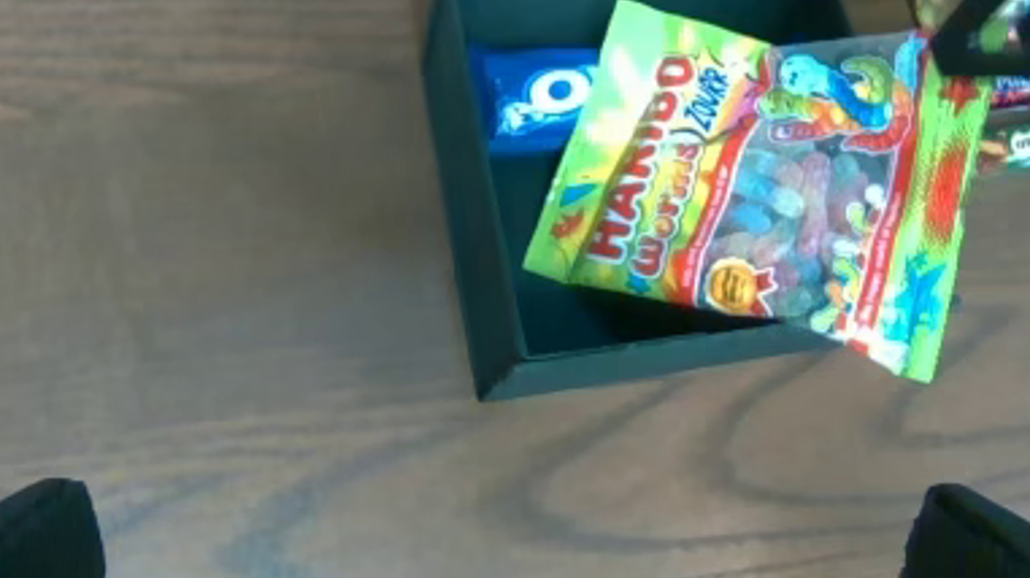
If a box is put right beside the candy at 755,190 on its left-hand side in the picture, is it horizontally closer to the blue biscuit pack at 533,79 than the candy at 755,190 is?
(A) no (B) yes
B
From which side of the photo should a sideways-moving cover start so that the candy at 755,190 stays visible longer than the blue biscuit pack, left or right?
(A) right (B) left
B
